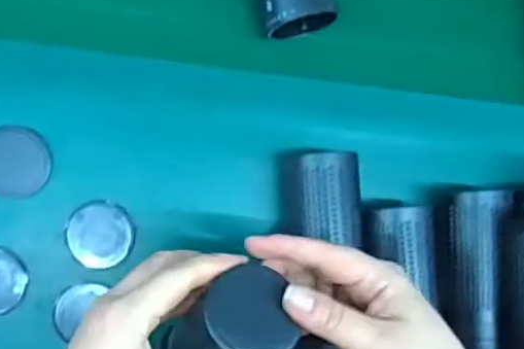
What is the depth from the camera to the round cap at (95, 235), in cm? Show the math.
Edge pixels: (64, 235), (135, 235)
Physical span across the view ≈ 5.3 cm
Span in pixels = 135 - 64 = 71 px
Focal length ≈ 650 px
Distance = focal length × physical span / span in pixels = 650 × 5.3 / 71 = 48.5 cm
